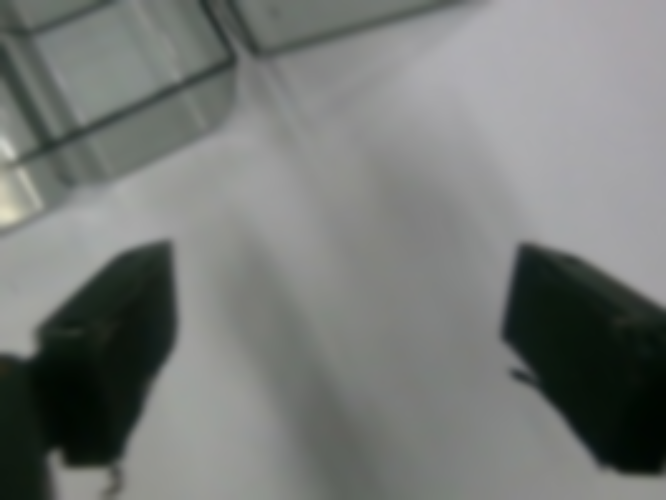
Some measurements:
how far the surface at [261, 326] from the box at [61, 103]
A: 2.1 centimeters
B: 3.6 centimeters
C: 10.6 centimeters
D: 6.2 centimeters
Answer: C
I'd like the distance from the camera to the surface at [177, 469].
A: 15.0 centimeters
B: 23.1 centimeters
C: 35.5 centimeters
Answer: A
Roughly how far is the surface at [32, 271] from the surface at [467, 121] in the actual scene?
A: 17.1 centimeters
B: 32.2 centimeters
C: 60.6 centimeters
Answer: A
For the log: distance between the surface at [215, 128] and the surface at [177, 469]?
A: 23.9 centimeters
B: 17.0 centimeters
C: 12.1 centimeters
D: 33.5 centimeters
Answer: C
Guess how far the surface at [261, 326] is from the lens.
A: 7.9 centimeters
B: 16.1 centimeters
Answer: B
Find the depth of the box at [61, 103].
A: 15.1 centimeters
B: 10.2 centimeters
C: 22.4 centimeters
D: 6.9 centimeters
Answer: A
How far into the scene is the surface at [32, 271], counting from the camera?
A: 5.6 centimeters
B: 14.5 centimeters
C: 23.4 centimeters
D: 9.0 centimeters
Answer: B
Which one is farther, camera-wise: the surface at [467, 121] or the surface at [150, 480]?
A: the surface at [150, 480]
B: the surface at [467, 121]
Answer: B
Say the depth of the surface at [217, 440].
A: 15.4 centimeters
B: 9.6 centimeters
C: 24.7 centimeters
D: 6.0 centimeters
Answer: A
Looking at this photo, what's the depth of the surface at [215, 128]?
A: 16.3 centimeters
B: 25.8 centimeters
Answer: A
